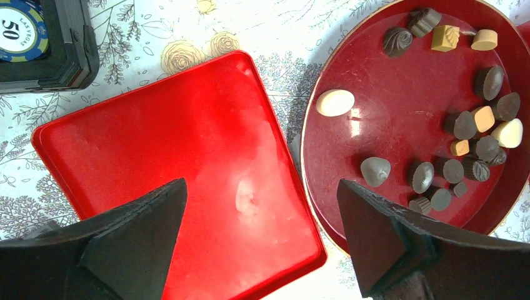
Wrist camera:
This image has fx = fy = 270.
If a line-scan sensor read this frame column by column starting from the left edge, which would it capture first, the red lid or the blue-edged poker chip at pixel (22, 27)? the blue-edged poker chip
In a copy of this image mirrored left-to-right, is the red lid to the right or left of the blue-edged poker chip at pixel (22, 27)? left
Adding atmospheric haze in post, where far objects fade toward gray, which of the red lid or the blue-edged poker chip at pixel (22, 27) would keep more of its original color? the blue-edged poker chip
